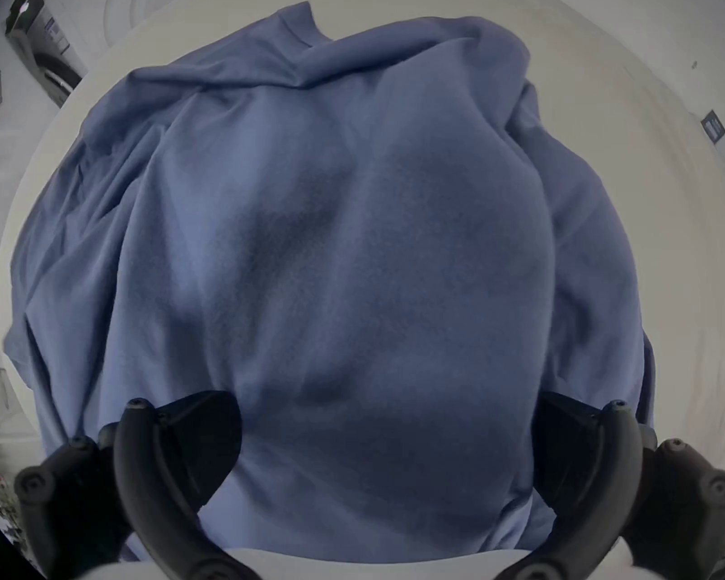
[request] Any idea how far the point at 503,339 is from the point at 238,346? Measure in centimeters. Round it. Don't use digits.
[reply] nine centimetres
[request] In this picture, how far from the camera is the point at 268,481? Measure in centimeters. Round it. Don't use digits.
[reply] eight centimetres
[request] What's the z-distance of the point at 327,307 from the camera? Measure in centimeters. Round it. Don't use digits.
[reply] eight centimetres
